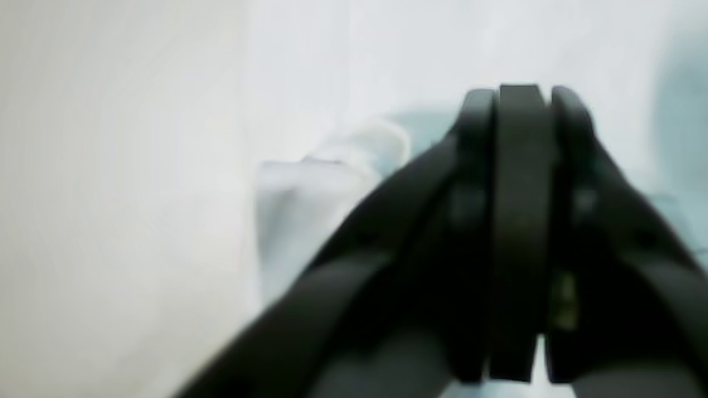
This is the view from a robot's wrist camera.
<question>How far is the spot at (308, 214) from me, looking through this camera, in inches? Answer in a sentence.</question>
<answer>The estimated depth of the spot at (308, 214) from the camera is 7.6 in.</answer>
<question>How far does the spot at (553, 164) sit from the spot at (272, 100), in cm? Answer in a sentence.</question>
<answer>The vector from the spot at (272, 100) to the spot at (553, 164) has a length of 11.1 cm.</answer>
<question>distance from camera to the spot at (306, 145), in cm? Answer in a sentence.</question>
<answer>The estimated depth of the spot at (306, 145) from the camera is 19.2 cm.</answer>
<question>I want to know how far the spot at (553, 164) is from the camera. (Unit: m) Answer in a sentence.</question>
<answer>The spot at (553, 164) sits 0.096 m from the camera.</answer>
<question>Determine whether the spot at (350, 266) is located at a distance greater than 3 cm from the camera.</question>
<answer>Yes</answer>
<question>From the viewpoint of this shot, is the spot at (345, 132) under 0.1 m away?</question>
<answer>No</answer>
